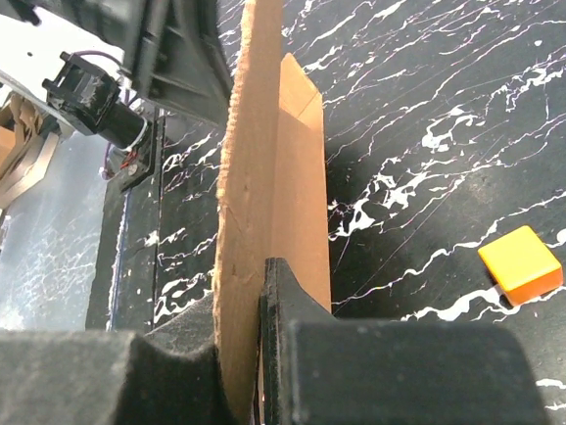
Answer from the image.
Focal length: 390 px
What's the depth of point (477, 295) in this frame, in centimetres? 23.1
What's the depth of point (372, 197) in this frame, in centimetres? 30.9
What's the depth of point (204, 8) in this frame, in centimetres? 31.9
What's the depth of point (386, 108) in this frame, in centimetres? 34.7
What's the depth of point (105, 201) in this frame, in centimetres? 60.3
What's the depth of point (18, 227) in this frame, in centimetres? 80.5
